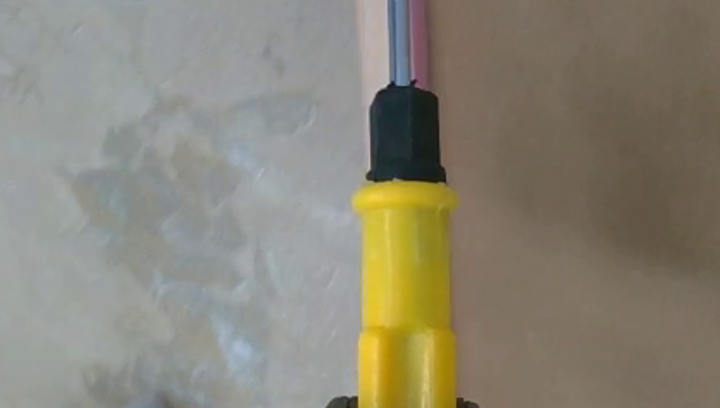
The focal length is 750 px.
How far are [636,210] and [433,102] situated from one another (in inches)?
3.21

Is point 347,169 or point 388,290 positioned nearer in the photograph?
point 388,290

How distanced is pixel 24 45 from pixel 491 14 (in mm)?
182

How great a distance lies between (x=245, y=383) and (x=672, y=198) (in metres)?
0.17

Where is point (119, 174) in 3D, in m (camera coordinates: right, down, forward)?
(-0.087, -0.010, 0.283)

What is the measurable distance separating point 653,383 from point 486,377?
0.05 meters

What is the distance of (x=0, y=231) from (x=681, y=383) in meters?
0.27

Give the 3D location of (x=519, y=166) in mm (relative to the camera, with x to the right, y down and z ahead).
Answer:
(44, -10, 205)

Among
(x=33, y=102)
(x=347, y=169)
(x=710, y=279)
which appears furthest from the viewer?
(x=33, y=102)

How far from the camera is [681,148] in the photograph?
0.18 metres

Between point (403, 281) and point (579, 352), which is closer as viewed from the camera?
point (403, 281)

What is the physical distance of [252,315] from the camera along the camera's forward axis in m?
0.27

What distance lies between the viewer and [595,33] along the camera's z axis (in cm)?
18.8

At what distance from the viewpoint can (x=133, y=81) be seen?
0.27 meters

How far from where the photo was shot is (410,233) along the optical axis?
0.13 metres

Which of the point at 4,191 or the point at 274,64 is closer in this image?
the point at 274,64

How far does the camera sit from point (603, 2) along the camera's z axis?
186mm

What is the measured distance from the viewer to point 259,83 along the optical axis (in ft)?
0.80

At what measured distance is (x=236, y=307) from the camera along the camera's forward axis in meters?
0.27

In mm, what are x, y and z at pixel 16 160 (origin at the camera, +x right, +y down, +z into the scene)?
(-135, -16, 310)

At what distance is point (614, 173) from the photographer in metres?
0.19

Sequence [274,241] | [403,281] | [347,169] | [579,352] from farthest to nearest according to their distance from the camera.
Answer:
[274,241], [347,169], [579,352], [403,281]

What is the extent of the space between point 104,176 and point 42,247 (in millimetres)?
52
